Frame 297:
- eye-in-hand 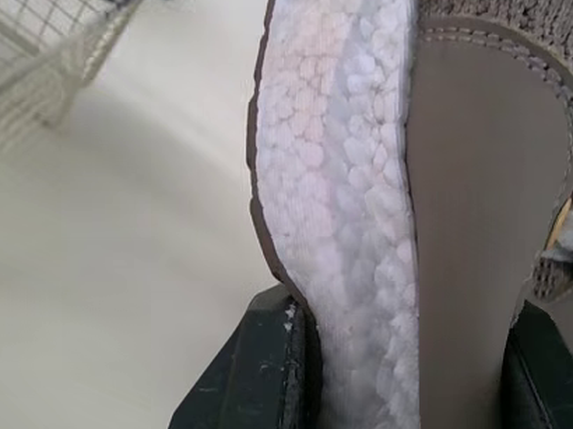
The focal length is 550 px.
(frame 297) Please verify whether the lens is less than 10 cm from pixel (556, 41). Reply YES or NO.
YES

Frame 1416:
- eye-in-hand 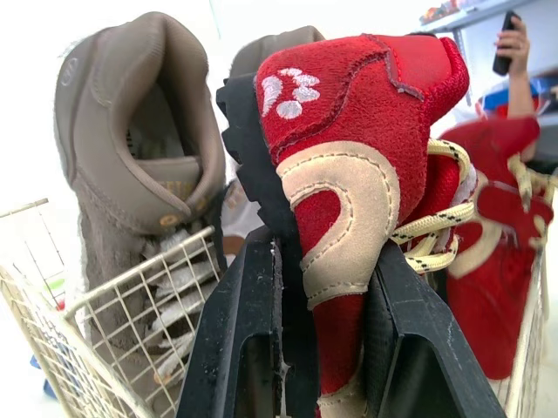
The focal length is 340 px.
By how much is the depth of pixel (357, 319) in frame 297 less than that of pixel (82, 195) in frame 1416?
8.7 cm

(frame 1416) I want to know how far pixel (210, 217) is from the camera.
19.2 cm

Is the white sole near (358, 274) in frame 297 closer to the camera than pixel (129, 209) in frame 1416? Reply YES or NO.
YES

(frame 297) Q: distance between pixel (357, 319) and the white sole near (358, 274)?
0.6 cm

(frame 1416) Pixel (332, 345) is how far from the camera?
7.3 cm

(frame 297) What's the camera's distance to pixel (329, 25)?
8.5 cm

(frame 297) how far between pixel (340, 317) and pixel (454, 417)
1.9 cm

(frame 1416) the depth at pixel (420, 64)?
8.1 cm

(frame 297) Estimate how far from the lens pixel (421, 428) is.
6.4 cm

